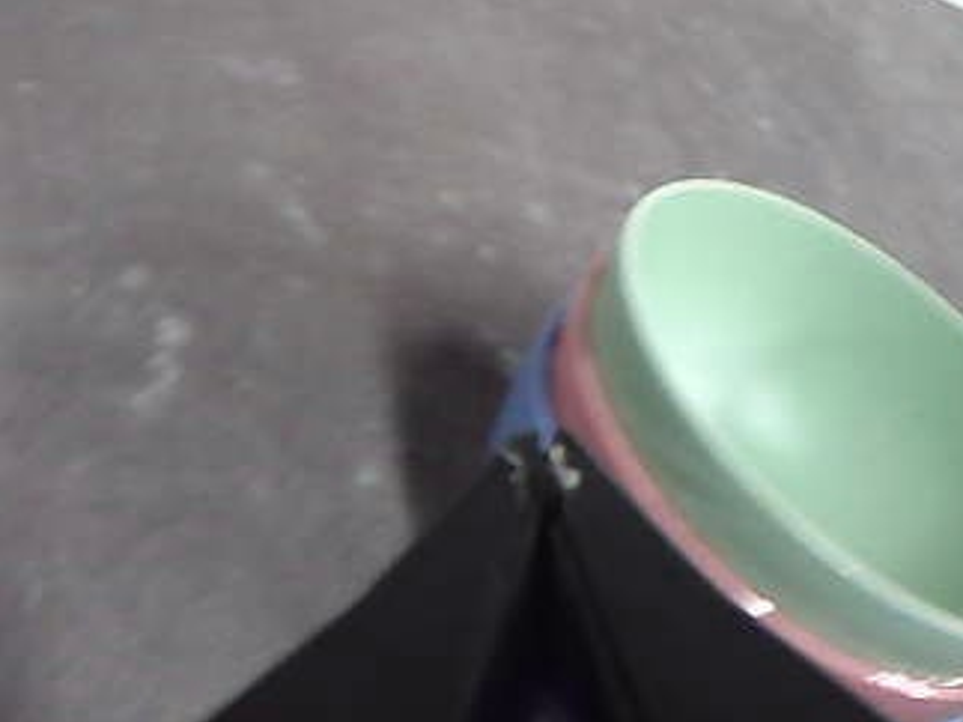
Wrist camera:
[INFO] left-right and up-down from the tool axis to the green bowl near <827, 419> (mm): 88 right, 136 down
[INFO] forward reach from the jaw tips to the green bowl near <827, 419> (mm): 253
